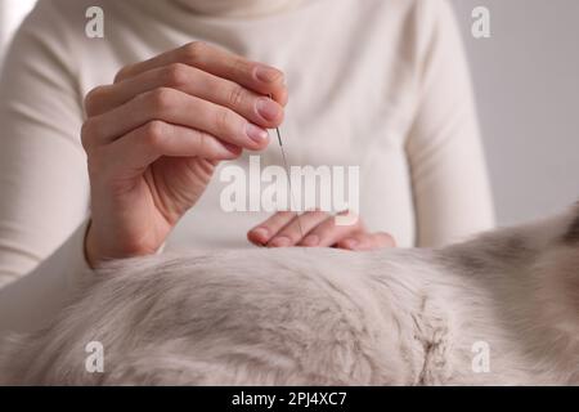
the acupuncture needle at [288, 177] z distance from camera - 18.8 in
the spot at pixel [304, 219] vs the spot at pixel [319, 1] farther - The spot at pixel [319, 1]
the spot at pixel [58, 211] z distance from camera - 18.6 in
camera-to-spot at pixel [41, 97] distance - 19.5 in
